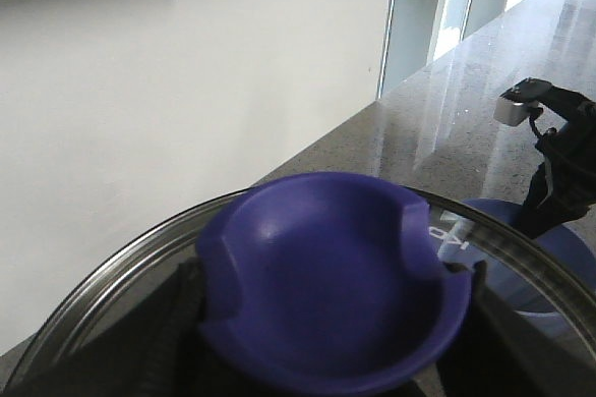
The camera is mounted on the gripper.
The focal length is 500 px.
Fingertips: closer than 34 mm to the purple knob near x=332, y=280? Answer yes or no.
Yes
